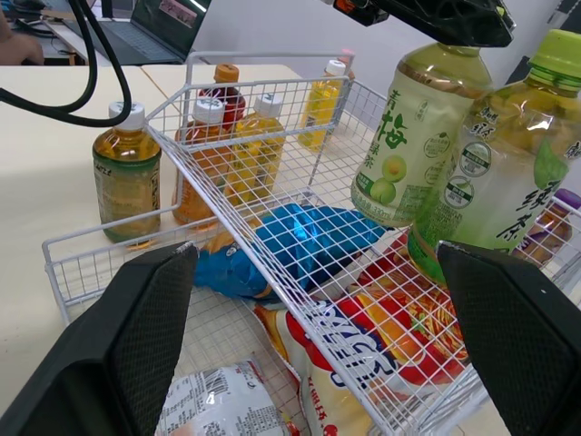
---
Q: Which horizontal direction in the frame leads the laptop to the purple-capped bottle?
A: right
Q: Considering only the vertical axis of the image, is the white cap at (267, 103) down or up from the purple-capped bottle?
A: up
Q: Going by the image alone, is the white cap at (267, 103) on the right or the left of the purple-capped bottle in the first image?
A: left
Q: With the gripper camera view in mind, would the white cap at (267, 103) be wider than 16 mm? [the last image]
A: Yes
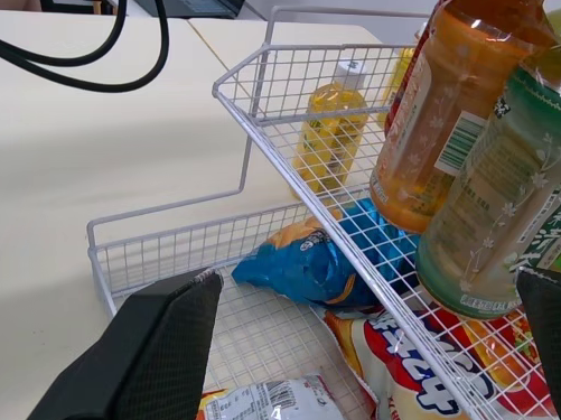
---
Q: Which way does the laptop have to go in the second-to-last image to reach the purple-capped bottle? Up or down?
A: down
